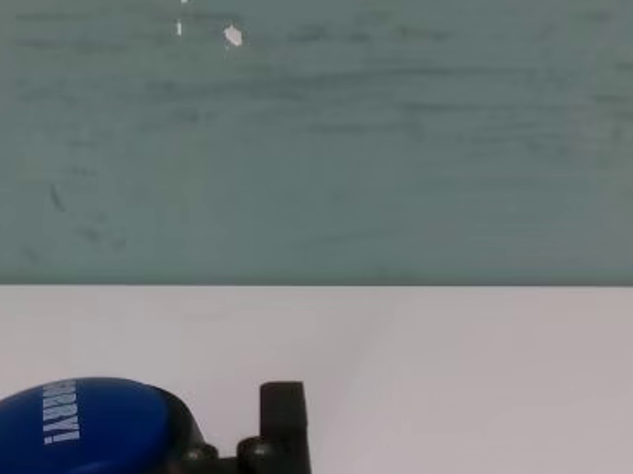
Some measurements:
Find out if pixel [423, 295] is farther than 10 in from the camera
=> Yes.
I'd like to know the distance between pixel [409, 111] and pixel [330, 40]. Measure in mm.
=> 48 mm.
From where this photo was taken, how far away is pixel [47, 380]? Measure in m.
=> 0.431 m.
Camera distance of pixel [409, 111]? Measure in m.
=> 0.475 m.
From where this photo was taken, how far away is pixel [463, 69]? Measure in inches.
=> 18.3 in.
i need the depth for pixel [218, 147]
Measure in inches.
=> 19.7 in.
